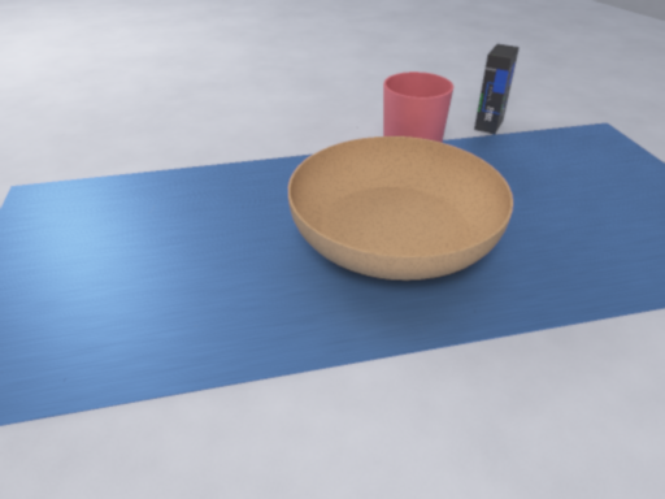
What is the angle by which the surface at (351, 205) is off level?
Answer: ~0 deg
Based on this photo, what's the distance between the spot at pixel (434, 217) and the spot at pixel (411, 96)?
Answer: ~8.8 centimeters
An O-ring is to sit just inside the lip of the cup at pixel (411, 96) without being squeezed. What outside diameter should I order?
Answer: ~4.7 centimeters
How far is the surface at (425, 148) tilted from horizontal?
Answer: ~84 deg
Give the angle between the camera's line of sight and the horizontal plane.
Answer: ~39 deg
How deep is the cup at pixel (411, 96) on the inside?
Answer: ~5.6 centimeters
